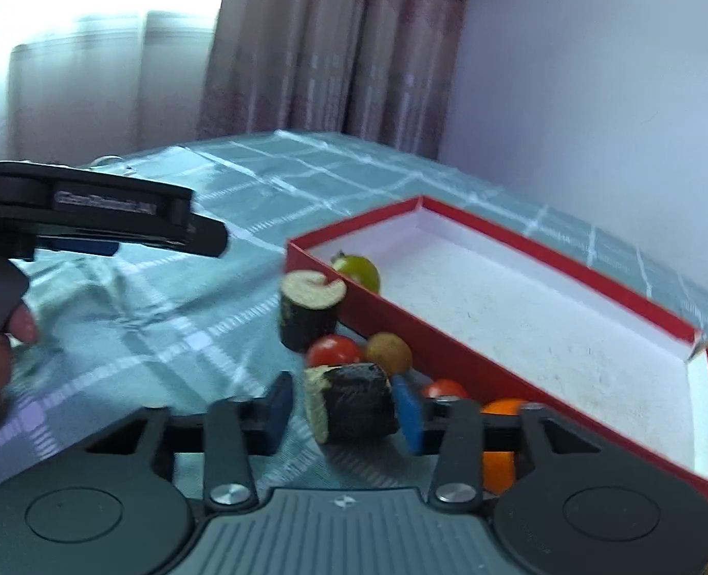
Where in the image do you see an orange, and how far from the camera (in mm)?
(499, 470), 128 mm

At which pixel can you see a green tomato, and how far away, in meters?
[358, 271], 0.233 meters

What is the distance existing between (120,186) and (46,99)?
90.8 centimetres

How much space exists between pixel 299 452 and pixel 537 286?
258 mm

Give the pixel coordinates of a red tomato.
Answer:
[333,350]

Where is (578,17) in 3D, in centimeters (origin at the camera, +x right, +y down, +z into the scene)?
(68.3, -81.5, 79.4)

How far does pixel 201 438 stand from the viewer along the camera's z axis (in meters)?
0.081

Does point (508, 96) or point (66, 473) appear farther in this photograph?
point (508, 96)

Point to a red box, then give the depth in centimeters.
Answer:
(502, 367), 17.0 centimeters

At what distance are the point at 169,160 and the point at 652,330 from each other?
59.6 centimetres

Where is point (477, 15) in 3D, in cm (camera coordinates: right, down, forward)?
(43.5, -94.8, 104.3)

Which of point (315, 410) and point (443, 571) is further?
point (315, 410)

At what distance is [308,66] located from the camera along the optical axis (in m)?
0.871

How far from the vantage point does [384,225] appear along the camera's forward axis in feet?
1.090

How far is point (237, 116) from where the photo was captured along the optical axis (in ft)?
2.969

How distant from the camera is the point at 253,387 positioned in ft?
0.584

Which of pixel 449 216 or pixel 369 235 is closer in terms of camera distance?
pixel 369 235

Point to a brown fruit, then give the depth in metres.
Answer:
(389, 352), 0.190 metres

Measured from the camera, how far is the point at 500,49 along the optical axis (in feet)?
3.391

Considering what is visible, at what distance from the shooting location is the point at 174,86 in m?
0.820

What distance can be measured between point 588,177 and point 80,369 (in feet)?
3.967

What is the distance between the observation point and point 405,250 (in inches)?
13.10
